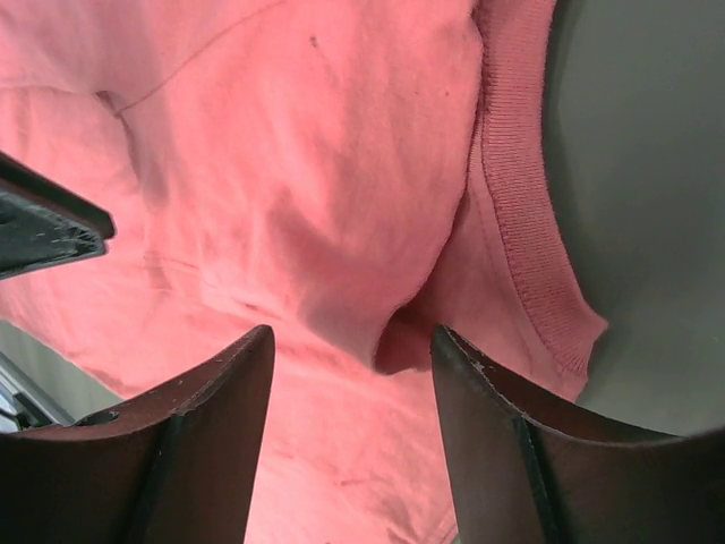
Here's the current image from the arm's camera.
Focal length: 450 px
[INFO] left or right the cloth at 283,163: Left
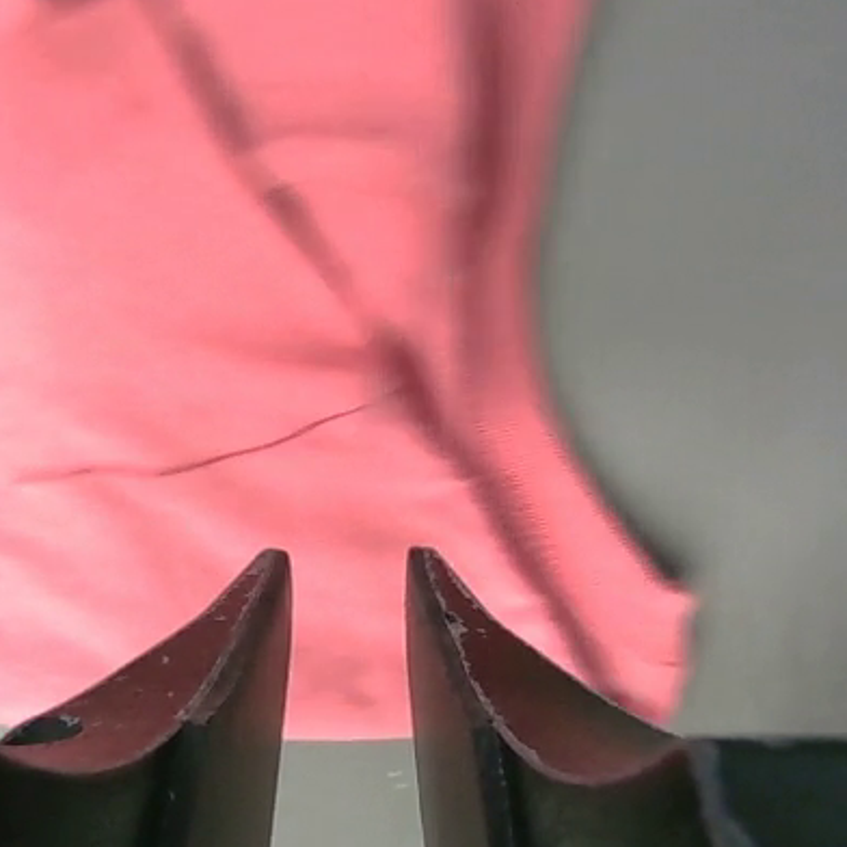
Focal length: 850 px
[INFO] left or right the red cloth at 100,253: Left
